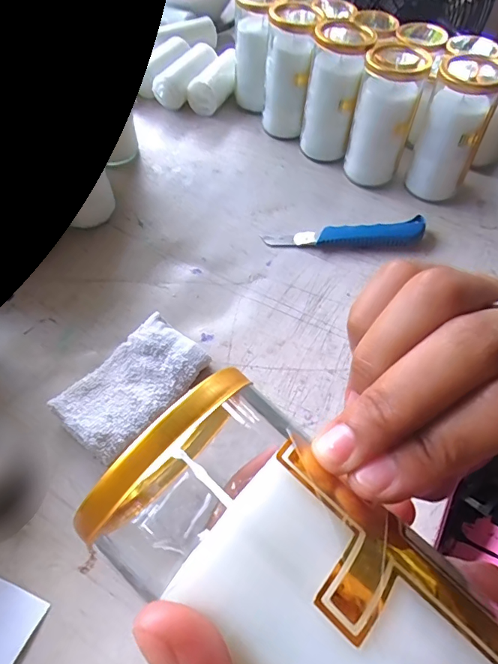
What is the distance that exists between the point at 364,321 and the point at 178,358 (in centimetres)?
25.7

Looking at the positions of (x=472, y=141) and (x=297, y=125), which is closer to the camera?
(x=472, y=141)

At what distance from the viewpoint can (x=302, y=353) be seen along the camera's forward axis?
1.325ft

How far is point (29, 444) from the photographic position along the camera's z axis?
348 millimetres

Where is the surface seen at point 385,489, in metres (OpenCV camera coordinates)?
(0.037, 0.042, 0.115)

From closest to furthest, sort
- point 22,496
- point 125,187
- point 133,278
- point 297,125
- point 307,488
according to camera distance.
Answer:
1. point 307,488
2. point 22,496
3. point 133,278
4. point 125,187
5. point 297,125

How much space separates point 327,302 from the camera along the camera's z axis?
441 millimetres

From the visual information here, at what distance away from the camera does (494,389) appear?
0.361 feet

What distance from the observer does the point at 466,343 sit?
0.363ft

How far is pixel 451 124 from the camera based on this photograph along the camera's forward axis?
1.475 ft

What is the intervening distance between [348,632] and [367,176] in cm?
53.1

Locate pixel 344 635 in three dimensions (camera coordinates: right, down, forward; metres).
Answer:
(0.022, 0.068, 0.097)

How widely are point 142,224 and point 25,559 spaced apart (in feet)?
1.135

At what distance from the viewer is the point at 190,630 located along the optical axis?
0.317ft

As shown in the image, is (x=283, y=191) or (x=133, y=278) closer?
(x=133, y=278)

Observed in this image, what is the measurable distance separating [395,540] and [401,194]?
1.649 feet

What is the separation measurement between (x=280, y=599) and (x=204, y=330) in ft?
1.082

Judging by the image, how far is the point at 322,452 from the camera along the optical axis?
120 millimetres

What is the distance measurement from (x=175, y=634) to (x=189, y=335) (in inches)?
12.93

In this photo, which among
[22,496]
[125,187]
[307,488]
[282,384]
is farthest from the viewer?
[125,187]

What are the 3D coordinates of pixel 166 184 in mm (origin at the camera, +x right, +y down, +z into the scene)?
(-104, -185, 542)

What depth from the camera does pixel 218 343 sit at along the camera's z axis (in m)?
0.411

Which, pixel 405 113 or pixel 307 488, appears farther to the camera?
pixel 405 113
